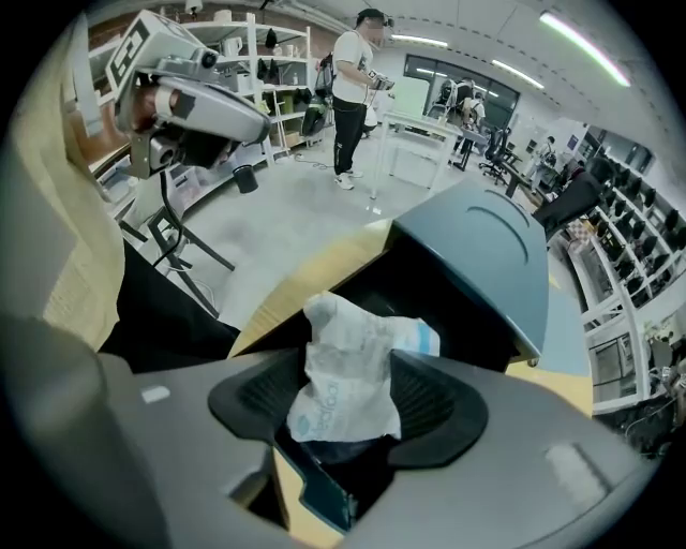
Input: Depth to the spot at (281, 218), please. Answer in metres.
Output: 1.296 m
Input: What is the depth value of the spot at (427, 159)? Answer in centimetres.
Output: 153.3 cm
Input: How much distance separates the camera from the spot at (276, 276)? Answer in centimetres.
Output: 98.7 cm
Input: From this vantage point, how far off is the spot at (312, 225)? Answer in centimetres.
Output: 125.5 cm
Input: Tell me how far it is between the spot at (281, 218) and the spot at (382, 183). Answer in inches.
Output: 46.3 in
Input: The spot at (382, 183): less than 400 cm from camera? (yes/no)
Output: yes
